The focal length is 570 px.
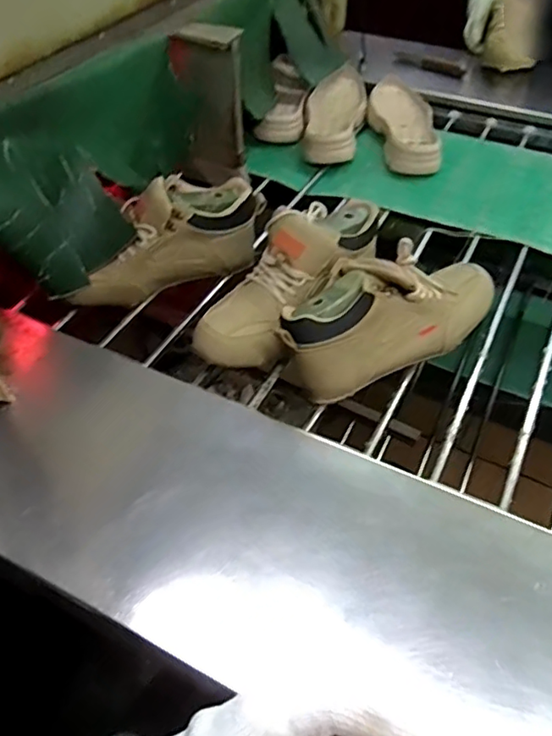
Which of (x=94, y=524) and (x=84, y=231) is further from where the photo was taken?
(x=84, y=231)

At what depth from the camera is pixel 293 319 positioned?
1.937 feet

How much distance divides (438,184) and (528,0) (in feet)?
1.476

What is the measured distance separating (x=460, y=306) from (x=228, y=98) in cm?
44.1

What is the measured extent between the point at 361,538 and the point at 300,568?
0.059m

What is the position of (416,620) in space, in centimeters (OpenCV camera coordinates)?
(11.1, 19.8, 45.1)

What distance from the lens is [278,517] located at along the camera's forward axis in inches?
20.31

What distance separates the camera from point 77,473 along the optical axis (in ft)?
1.806

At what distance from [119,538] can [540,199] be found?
78.7 centimetres

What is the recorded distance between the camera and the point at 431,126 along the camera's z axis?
1.009 meters

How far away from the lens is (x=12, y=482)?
0.556 m

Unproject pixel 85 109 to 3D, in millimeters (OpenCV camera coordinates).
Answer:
(-220, -299, 662)

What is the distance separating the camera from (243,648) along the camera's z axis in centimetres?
44.7

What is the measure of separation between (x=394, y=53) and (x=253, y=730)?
48.15 inches

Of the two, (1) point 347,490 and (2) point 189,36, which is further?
(2) point 189,36

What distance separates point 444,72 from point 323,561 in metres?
1.029

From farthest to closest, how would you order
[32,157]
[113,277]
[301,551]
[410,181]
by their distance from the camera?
[410,181], [113,277], [32,157], [301,551]

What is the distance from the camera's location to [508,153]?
3.188 ft

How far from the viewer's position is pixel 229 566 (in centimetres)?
48.4

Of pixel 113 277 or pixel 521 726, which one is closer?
pixel 521 726

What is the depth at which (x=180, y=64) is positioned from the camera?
76.3 cm

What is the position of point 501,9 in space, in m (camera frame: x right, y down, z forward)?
(0.435, -0.692, 1.102)

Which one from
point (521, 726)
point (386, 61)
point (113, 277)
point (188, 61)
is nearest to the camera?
point (521, 726)
